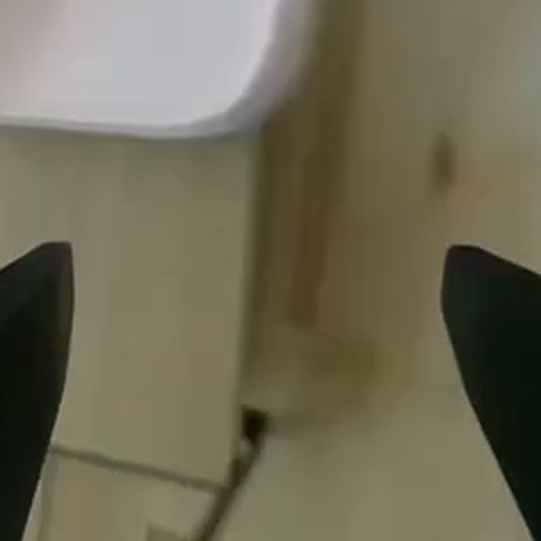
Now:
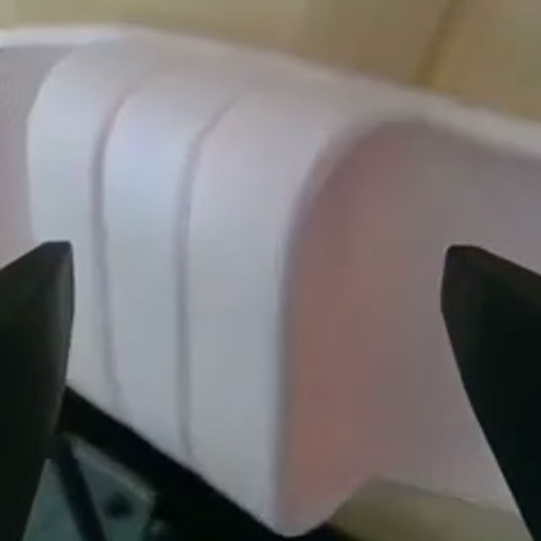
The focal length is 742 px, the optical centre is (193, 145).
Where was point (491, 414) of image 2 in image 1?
on the gripper
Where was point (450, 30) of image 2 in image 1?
out of view
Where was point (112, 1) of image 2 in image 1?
out of view
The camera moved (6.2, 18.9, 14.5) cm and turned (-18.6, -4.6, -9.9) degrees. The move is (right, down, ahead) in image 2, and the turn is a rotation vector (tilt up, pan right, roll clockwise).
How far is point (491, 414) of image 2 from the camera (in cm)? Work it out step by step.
In image 1: it moves with the camera, so can't triangulate
Depth by eye ≈ 9.2 cm
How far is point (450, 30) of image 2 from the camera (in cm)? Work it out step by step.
In image 1: out of view, so can't triangulate
Depth by eye ≈ 16.6 cm
